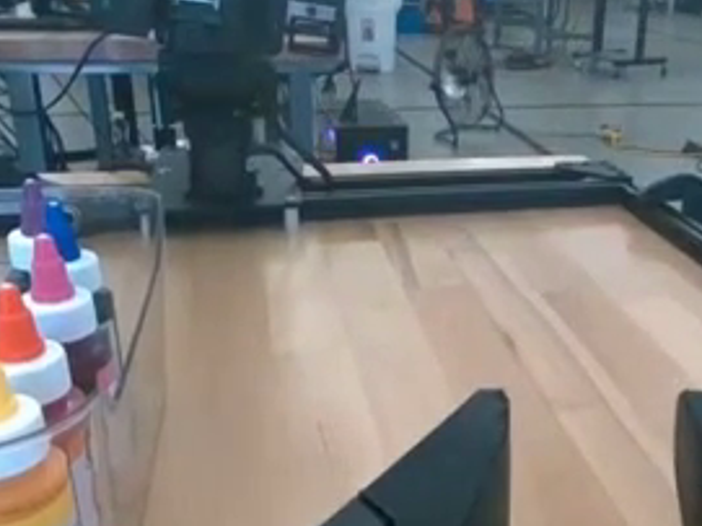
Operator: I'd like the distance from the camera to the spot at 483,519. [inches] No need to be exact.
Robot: 3
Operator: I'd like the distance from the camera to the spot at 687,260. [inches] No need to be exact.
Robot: 25
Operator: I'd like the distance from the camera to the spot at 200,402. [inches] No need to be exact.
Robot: 18
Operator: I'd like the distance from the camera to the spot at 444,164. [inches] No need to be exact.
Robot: 34
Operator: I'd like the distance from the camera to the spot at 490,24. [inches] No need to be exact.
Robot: 178
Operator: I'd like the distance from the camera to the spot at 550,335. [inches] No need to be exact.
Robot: 21
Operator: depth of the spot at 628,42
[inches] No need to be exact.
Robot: 181
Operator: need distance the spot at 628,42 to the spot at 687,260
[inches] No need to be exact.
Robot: 171
